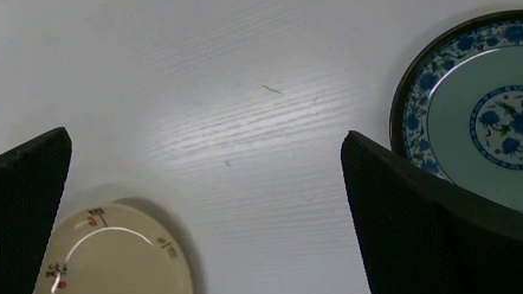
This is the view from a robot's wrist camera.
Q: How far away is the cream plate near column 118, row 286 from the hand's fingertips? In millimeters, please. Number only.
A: 332
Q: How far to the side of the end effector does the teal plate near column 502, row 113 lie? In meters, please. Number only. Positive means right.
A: 0.185
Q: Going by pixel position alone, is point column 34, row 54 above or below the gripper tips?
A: above
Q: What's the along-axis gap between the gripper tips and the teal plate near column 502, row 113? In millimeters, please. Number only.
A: 94
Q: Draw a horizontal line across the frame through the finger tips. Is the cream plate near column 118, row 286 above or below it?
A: below
